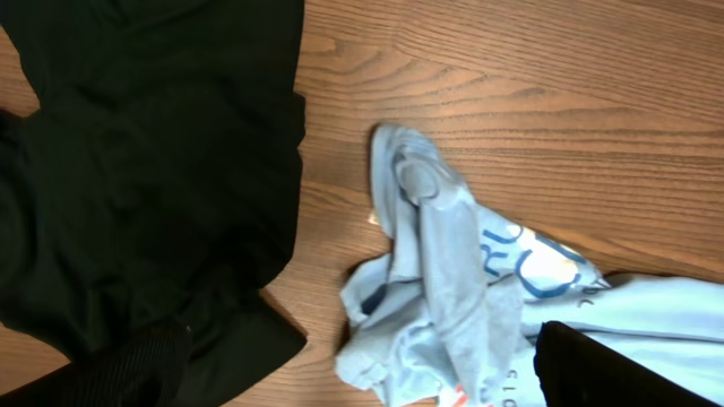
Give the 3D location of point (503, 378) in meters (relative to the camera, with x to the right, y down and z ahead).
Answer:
(0.121, 0.150, 0.315)

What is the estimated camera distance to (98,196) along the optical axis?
12.38 inches

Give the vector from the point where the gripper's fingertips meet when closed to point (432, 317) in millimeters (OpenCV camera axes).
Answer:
(61, 64, 223)

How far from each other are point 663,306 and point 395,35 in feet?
1.162

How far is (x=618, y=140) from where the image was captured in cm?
33.2

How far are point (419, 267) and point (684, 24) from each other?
1.014ft

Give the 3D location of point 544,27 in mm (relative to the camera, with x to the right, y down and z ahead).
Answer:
(154, -150, 310)

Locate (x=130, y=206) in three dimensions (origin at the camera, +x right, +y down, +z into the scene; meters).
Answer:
(-0.201, 0.002, 0.315)

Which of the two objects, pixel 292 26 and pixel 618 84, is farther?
pixel 618 84

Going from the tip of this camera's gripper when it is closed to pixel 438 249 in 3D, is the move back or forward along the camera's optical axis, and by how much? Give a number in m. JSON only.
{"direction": "forward", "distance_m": 0.211}

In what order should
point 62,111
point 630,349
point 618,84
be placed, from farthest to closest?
point 630,349 → point 618,84 → point 62,111

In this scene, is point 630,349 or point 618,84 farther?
point 630,349

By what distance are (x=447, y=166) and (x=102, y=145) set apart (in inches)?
11.52

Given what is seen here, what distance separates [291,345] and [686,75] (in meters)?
0.437

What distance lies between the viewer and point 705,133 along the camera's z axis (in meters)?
0.332

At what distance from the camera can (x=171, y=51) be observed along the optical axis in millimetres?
296

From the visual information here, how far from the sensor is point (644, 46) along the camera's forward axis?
1.033 ft

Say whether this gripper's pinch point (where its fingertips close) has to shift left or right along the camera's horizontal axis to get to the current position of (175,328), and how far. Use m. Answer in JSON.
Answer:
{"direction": "left", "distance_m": 0.045}

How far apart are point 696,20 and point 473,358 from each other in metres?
0.344

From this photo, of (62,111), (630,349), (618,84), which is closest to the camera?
(62,111)

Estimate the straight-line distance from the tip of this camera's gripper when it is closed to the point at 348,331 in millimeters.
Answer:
286

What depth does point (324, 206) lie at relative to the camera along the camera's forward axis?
33.9 centimetres

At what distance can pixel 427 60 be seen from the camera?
313mm

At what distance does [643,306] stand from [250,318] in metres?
0.370

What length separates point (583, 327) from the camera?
35.5cm

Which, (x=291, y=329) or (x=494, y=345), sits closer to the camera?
(x=494, y=345)

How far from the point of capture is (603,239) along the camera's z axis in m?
0.352
